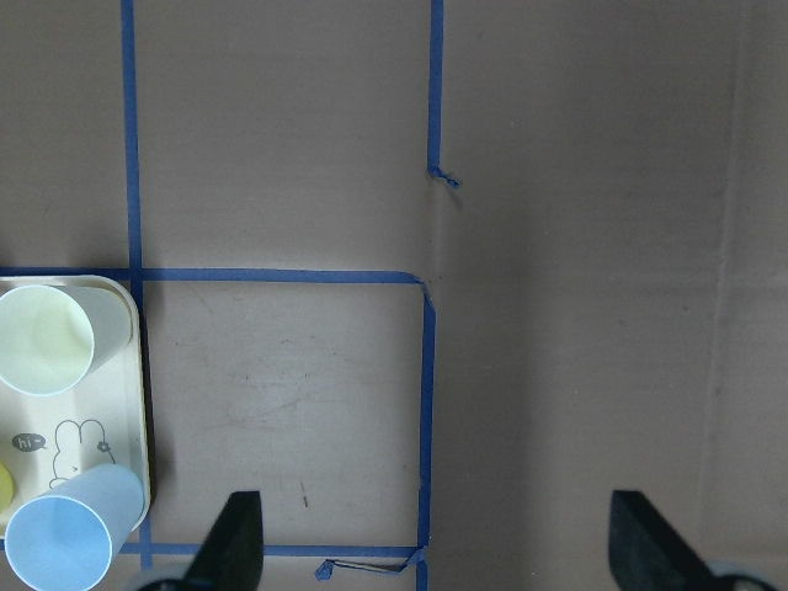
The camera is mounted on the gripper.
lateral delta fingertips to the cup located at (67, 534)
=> Just about 27.9 centimetres left.
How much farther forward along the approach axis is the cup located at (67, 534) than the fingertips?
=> 27.7 centimetres in the pointing direction.
